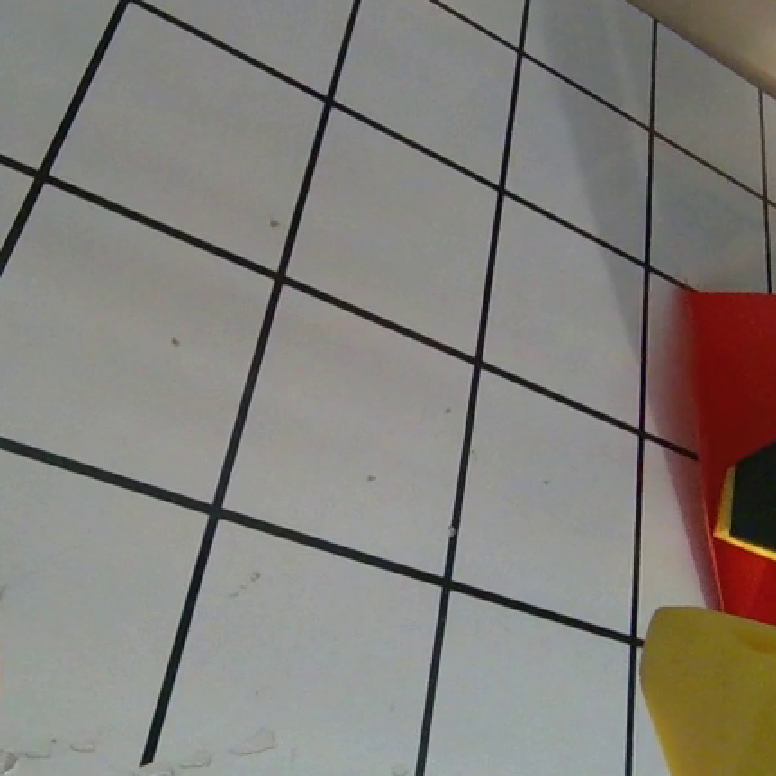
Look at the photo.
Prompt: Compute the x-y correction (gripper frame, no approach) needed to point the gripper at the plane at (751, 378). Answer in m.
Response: 0.227 meters right and 0.088 meters down

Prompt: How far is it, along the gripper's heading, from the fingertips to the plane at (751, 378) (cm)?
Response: about 25.9 centimeters

